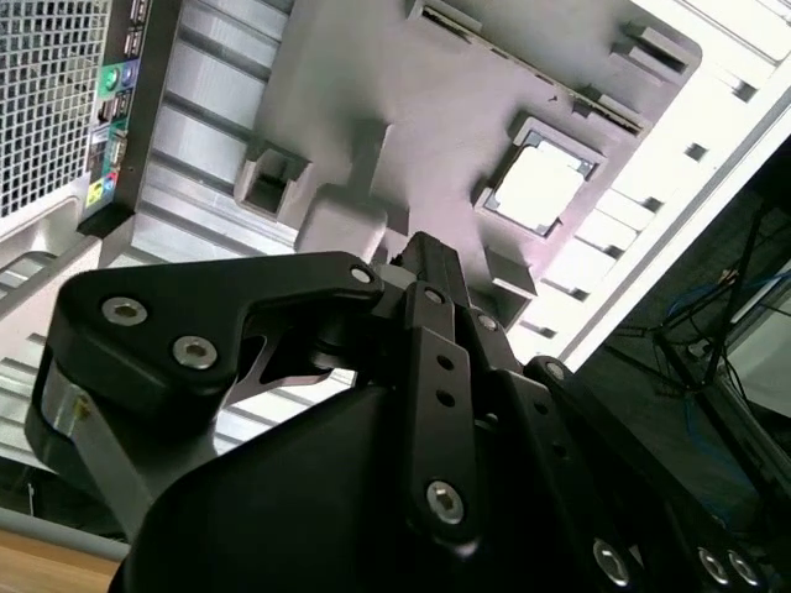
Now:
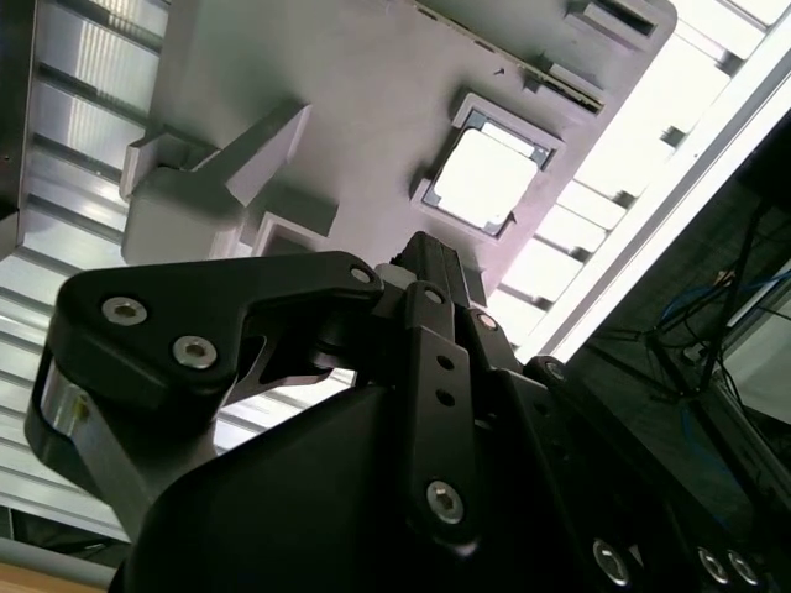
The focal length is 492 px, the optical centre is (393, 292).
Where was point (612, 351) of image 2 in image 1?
[620, 347]
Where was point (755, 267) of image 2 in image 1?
[758, 266]
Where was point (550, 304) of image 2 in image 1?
[586, 295]
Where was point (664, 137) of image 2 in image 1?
[688, 152]
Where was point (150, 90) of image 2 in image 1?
[255, 113]
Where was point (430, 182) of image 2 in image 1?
[492, 190]
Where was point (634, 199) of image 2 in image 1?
[661, 204]
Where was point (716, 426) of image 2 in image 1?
[721, 417]
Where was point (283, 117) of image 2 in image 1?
[379, 138]
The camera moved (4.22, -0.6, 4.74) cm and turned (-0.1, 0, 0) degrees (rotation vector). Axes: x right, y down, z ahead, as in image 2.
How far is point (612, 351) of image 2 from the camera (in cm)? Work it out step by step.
Match in image 1: (620, 347)
Lens distortion: small
Without the rotation = (620, 347) rotated by (0.1, 0, 0) degrees = (620, 346)
Disparity in x = 620 − 612 = 8 px, too small to triangulate
Depth ≈ 131.6 cm
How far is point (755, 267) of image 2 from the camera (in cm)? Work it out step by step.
Match in image 1: (758, 266)
Lens distortion: small
Without the rotation = (758, 266) rotated by (0.1, 0, 0) degrees = (758, 265)
Disparity in x = 758 − 755 = 3 px, too small to triangulate
Depth ≈ 117.0 cm
